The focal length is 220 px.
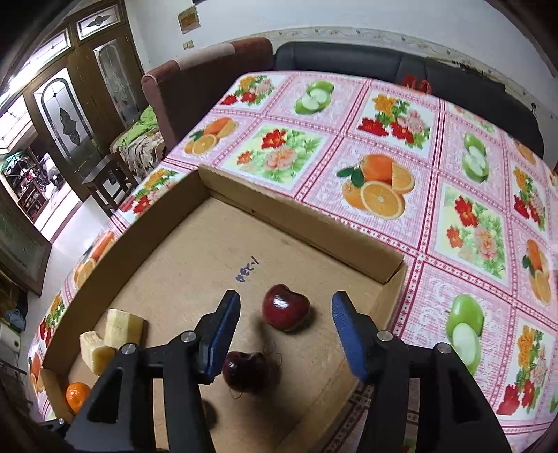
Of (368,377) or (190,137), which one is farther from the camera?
(190,137)

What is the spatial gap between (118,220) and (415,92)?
0.472m

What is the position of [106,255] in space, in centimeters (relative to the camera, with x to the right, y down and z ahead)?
(-16.3, 1.5, 14.6)

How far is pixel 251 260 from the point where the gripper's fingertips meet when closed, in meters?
0.051

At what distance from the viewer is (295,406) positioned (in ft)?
0.341

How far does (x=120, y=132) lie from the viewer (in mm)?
1946

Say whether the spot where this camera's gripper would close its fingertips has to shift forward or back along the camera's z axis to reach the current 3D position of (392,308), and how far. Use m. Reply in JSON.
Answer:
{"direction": "back", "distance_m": 0.028}

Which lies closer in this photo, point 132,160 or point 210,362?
point 210,362

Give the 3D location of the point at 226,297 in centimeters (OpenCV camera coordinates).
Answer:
(-3.1, 3.1, 10.8)

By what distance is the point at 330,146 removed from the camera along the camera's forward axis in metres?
0.232

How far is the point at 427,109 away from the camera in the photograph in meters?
0.217

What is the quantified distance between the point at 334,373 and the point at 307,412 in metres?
0.031

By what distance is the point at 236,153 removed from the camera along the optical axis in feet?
0.826

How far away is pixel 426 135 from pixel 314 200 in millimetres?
186

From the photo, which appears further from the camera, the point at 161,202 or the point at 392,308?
the point at 161,202

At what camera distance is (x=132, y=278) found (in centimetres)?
16.8

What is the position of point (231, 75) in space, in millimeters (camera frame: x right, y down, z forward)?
(-337, -1036, 1023)

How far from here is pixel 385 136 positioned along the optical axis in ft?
0.731

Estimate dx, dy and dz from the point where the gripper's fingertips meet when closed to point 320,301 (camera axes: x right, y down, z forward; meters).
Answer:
(0.024, 0.007, 0.014)

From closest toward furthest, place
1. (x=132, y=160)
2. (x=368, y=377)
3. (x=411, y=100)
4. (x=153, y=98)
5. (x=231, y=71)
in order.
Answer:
(x=368, y=377)
(x=411, y=100)
(x=153, y=98)
(x=231, y=71)
(x=132, y=160)

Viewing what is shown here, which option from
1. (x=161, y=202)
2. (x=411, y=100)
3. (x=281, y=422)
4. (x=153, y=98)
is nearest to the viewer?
(x=281, y=422)

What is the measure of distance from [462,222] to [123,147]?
7.447 ft

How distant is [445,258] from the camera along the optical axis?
0.147m

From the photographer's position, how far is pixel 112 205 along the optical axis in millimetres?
1269

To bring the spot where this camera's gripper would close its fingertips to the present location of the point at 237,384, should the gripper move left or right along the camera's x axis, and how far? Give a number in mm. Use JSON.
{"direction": "left", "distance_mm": 28}

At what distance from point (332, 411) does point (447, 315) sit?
114mm

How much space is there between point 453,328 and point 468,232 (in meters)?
0.101
